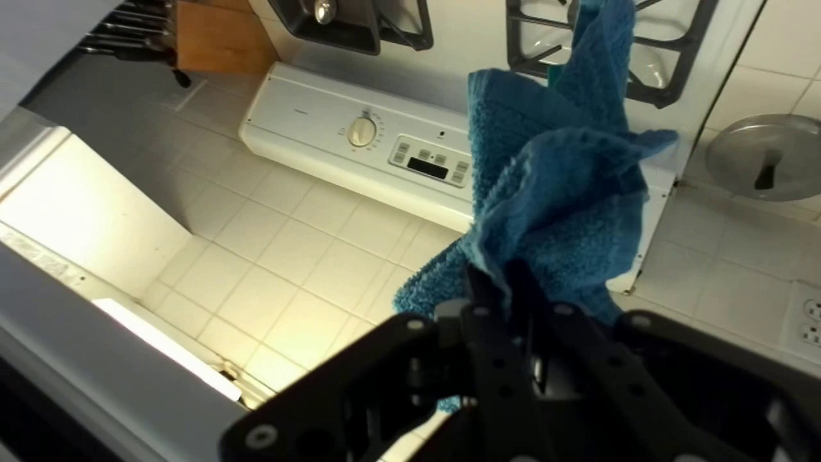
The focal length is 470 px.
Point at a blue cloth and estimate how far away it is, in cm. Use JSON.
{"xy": [564, 193], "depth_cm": 16.1}
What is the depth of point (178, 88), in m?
1.17
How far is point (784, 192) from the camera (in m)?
0.70
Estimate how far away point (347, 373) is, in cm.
10.1
